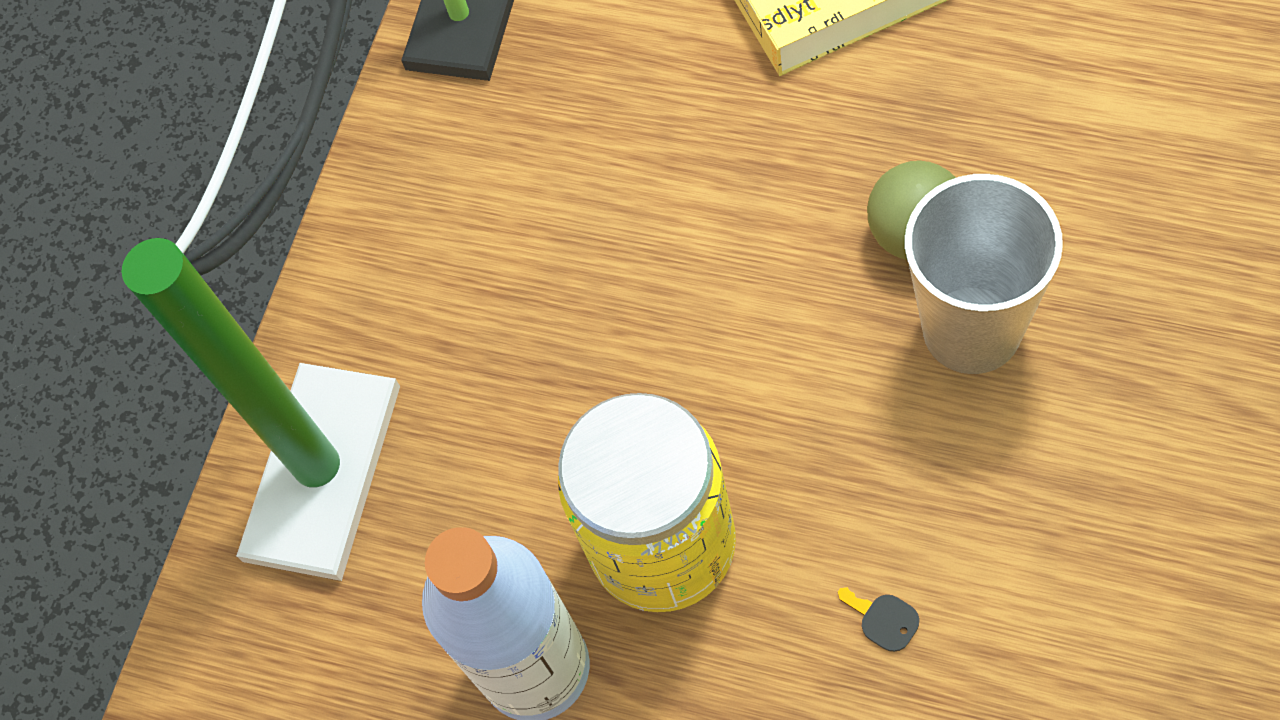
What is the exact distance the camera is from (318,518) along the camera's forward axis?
3.132 ft

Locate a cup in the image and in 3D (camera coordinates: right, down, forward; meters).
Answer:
(980, 264), at (0.190, -0.053, 0.954)

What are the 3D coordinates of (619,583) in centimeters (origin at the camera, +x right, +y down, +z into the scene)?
(-1.1, 11.5, 88.3)

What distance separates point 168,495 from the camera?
6.584 ft

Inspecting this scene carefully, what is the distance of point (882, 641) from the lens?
900 mm

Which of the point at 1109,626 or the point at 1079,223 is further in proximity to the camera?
the point at 1079,223

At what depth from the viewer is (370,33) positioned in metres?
2.25

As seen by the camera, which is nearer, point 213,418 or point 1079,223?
point 1079,223

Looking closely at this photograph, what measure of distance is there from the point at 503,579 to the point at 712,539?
13.3 cm

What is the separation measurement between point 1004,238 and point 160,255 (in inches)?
17.45

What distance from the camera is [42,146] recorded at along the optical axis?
2.23 meters

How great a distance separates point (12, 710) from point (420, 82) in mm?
1158

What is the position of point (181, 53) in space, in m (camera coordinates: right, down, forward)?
(-0.607, -0.406, 2.270)

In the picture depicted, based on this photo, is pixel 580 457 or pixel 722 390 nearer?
pixel 580 457

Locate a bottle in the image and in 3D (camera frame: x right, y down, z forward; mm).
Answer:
[503,624], at (-62, 120, 778)

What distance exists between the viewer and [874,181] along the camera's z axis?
1.02 meters

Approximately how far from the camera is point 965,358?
36.77 inches

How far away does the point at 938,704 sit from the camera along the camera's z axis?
0.89m

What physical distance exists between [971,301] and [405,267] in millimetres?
335
